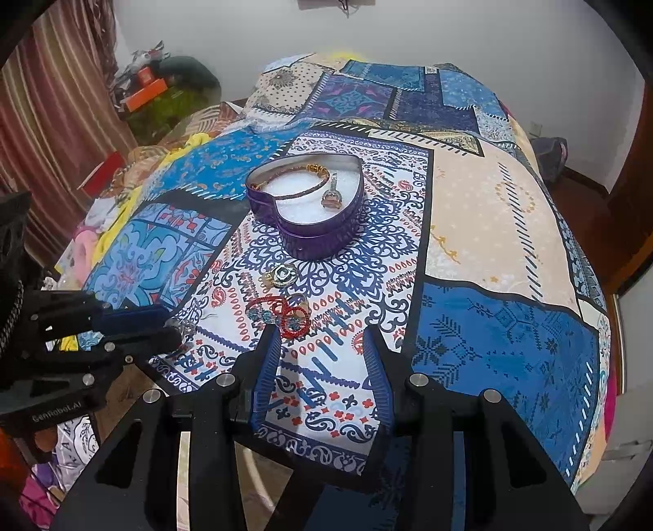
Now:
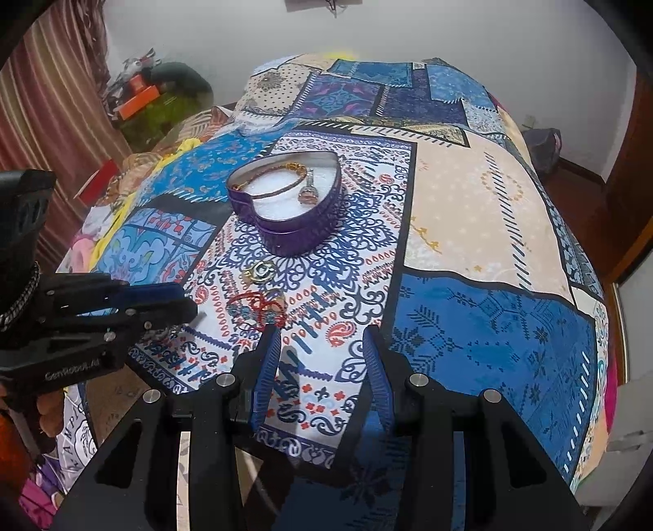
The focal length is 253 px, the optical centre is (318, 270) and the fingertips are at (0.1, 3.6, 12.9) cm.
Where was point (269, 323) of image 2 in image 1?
[292, 328]
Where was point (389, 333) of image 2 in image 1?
[412, 342]
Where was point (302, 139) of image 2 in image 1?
[319, 140]
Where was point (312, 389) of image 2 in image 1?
[339, 397]
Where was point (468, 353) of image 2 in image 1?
[487, 362]
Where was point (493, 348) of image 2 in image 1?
[509, 358]
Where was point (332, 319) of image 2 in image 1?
[357, 327]
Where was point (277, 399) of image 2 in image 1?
[304, 407]
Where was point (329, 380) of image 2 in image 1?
[356, 387]
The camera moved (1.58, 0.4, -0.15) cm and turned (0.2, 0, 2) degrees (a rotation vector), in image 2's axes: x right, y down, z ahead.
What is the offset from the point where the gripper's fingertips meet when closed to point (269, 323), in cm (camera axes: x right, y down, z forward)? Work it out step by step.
Same point in image 1: (292, 328)
Lens distortion: small
Without the rotation = (292, 328) rotated by (-0.2, 0, -2) degrees = (294, 330)
Parallax in x = 294 - 269 = 25 px
Pixels from centre = 294 - 318 = -24 px
Depth = (focal length * move right - pixels from centre * move ahead) / parallax = (253 * 1.58 - (-24) * (-0.15)) / 25 = (399.74 - 3.6) / 25 = 396.14 / 25 = 15.8 cm
Right of the camera = (x - centre x) * depth / focal length = (269 - 318) * 15.8 / 253 = -3.1 cm
Down from the camera = (y - centre y) * depth / focal length = (323 - 270) * 15.8 / 253 = 3.3 cm
From the fingertips = (right, down, depth) - fingertips = (-3.1, 3.3, 15.8) - (0.1, 3.6, 12.9) = (-3.2, -0.3, 2.9) cm
Would closing now pinch that exact spot? no
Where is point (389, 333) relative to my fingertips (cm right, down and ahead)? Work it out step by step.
Same point in image 1: (412, 342)
Lens distortion: too large to triangulate
Estimated depth: about 13.1 cm
Right of the camera: about 3.9 cm
Down from the camera: about 3.4 cm
From the fingertips = (right, down, depth) - fingertips = (3.9, 3.4, 13.1) - (0.1, 3.6, 12.9) = (3.8, -0.2, 0.2) cm
Would closing now pinch that exact spot? maybe
